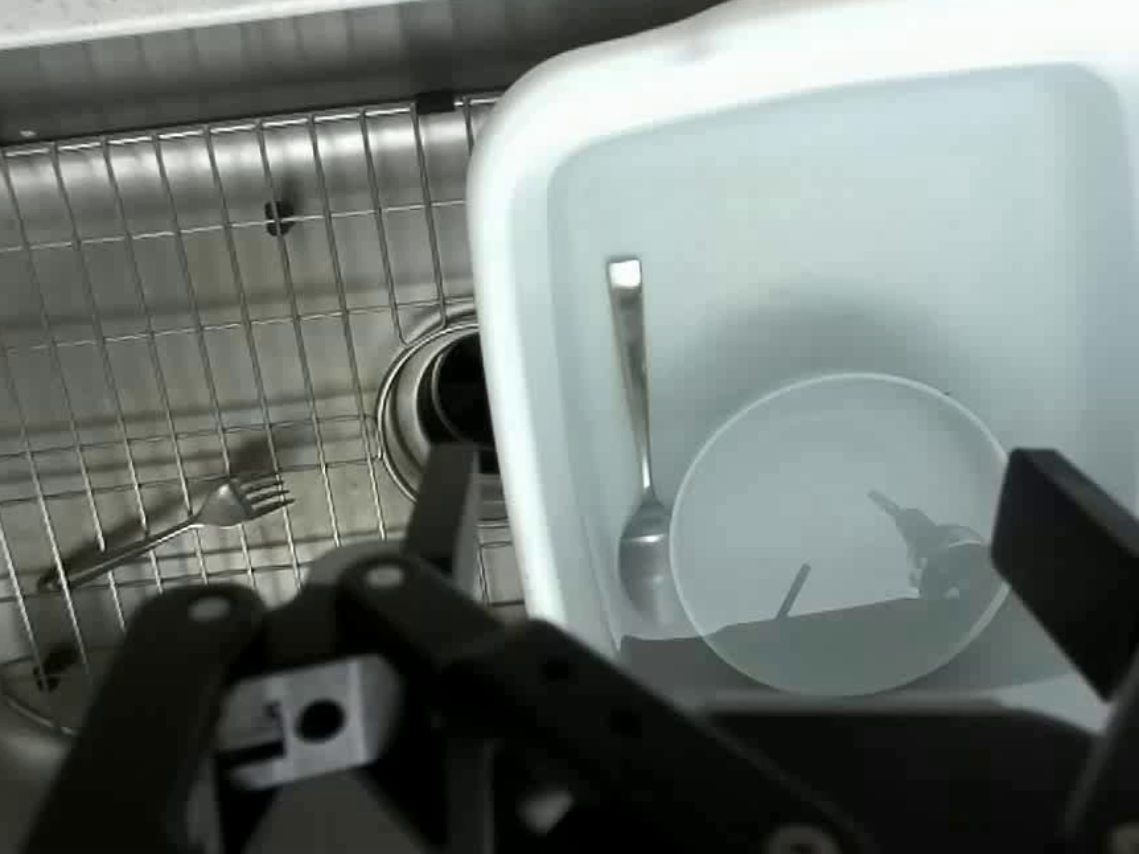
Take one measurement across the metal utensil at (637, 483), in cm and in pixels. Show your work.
Real size ≈ 19.4 cm
Edges: (610, 261), (655, 621)
Apparent size = √((655 - 610)² + (621 - 261)²) = 363 px
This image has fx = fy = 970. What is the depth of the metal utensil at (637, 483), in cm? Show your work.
Depth = focal length × real size / apparent size = 970 × 19.4 / 363 = 51.8 cm
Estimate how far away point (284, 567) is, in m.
0.58
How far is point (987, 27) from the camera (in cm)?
30.7
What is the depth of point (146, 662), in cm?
9.9
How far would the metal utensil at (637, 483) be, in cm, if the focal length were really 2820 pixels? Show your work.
Depth = focal length × real size / apparent size = 2820 × 19.4 / 363 = 150.7 cm
